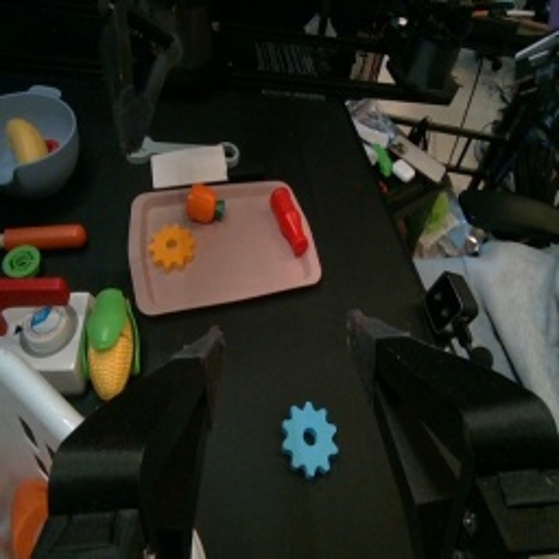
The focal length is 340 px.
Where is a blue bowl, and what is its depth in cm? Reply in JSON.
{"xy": [55, 171], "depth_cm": 41.8}
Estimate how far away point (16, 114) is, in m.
0.466
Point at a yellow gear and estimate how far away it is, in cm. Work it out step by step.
Location: (171, 247)
Endpoints: (152, 238), (191, 257)
Span in the image = sqrt((191 - 152)**2 + (257 - 238)**2) = 43 px
True span ~ 5.4 cm
Depth = focal length * true span / span in the image = 340 * 5.4 / 43 = 42.7 cm
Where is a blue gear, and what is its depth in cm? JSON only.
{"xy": [308, 439], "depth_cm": 32.9}
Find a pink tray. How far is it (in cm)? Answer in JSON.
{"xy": [241, 274], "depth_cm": 42.3}
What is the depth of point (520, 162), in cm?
160.0
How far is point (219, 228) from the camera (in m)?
0.457
